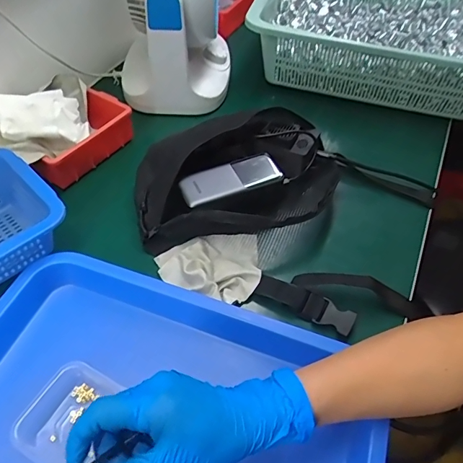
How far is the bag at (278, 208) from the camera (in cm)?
51.9
